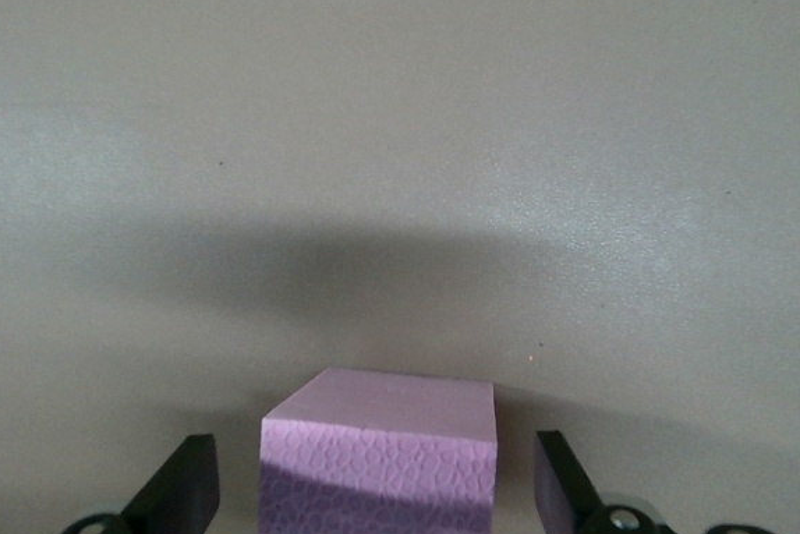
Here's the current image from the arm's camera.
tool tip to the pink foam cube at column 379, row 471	3 centimeters.
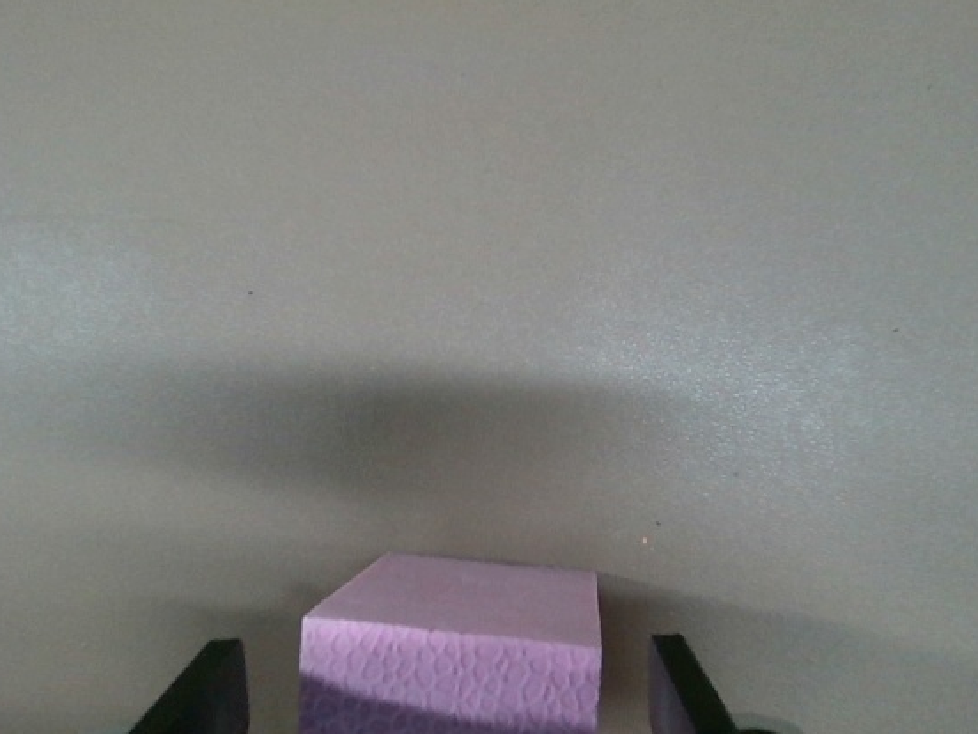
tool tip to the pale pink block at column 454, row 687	3 centimeters.
